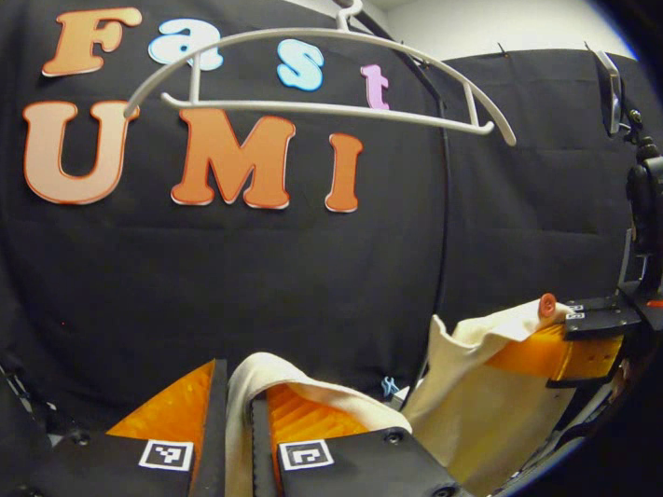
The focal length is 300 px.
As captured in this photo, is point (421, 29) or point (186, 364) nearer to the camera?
point (186, 364)

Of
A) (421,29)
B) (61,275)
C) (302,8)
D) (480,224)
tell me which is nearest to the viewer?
(61,275)

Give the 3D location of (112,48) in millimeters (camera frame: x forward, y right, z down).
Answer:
(458, -531, -615)

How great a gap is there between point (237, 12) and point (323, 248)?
0.905 meters

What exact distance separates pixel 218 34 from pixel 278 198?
599 millimetres

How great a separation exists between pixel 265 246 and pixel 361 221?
33.7 centimetres

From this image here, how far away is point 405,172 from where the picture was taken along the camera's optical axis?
3.368 feet

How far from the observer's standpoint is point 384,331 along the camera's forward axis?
1.177 m

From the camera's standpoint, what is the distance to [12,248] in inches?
16.92

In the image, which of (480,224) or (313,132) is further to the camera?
(480,224)

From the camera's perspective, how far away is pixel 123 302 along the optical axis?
62.0cm

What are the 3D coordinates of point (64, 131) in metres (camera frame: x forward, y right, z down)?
(0.455, -0.630, -0.329)

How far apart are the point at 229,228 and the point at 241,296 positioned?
8.70 inches

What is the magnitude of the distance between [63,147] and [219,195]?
1.458ft

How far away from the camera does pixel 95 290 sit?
574mm

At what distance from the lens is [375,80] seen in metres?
0.895

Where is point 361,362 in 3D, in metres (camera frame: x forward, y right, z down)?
(1.163, 0.152, 0.528)

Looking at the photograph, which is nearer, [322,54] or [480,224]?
[322,54]

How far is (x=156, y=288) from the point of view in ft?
2.171

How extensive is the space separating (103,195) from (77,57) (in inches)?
18.75

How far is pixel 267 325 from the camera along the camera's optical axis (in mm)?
866

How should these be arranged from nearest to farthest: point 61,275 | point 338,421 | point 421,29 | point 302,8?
point 338,421 → point 61,275 → point 302,8 → point 421,29

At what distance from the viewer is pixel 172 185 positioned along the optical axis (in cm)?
64.1
